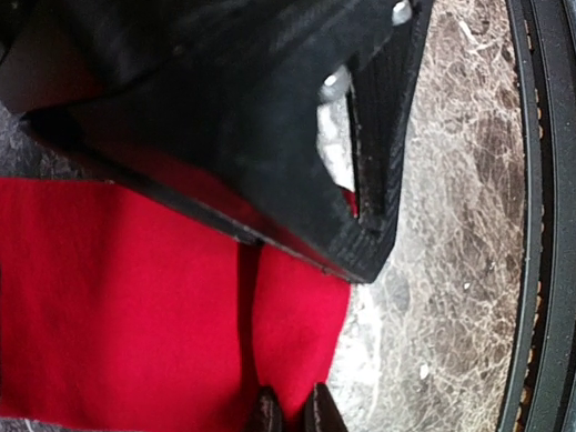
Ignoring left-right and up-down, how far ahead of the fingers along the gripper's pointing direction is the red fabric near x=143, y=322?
13 millimeters from the fingertips.
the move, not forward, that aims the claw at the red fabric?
Adjust 41 millimeters to the left and 11 millimeters up.
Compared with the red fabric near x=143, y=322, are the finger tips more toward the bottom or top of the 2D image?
The finger tips are nearer the bottom of the 2D image than the red fabric near x=143, y=322.
